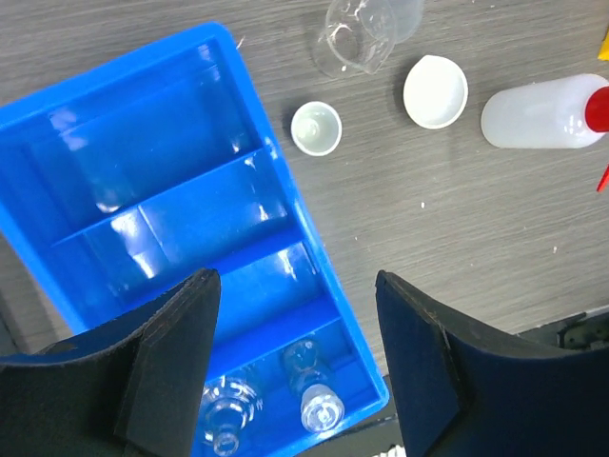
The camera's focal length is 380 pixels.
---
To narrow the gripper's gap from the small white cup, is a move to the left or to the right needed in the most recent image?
Right
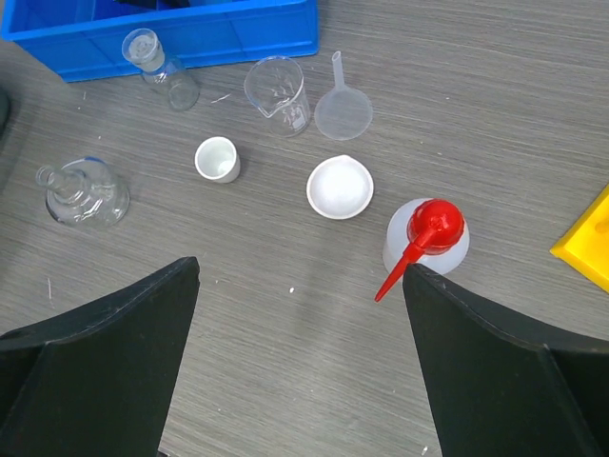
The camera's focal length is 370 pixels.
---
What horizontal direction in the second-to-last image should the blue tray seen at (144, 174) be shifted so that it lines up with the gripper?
Right
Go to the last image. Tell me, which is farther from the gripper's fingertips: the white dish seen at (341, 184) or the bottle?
The bottle
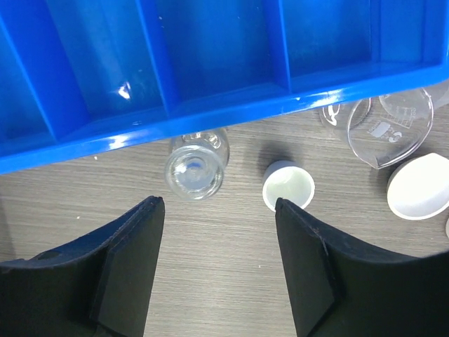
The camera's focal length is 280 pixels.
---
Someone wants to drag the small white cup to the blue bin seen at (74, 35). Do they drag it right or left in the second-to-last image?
Left
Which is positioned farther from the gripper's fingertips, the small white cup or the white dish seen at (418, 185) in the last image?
The white dish
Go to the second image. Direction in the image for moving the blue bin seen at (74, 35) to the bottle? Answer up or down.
Down
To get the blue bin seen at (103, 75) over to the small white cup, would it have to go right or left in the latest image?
Right
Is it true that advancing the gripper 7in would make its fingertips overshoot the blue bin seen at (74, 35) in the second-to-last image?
No
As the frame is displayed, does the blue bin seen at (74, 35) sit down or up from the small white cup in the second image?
Up
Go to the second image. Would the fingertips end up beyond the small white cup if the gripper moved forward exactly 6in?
No
